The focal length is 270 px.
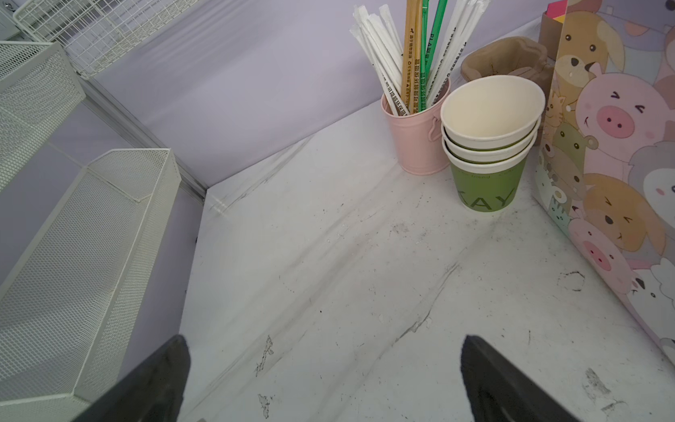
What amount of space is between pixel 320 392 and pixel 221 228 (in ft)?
1.219

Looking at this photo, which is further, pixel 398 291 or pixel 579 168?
pixel 398 291

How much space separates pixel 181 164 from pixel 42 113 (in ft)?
1.200

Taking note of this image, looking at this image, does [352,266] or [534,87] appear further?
[352,266]

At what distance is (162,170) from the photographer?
0.395 meters

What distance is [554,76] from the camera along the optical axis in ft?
0.765

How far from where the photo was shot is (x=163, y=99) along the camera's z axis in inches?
21.42

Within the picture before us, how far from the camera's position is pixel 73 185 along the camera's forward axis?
402 mm

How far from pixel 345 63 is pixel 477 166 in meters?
0.388

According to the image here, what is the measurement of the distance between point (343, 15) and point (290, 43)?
11.1 cm

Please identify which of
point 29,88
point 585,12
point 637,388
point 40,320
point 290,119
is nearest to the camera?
point 585,12

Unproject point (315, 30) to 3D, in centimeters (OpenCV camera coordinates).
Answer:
(-4.3, -32.2, 50.3)

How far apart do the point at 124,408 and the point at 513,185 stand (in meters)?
0.362

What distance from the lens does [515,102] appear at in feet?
0.910

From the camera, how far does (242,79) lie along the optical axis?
0.542 metres

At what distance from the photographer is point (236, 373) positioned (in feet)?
1.260

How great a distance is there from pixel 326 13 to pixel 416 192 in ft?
1.147

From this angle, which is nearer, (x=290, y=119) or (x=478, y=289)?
(x=478, y=289)

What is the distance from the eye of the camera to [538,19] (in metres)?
0.529

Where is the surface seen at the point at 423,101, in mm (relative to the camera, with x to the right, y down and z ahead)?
(122, -148, 388)

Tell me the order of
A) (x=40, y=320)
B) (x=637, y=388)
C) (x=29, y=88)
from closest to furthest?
(x=637, y=388)
(x=29, y=88)
(x=40, y=320)

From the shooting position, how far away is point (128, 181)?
1.507 feet

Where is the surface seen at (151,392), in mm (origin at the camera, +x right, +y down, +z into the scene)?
(-51, 46, 75)
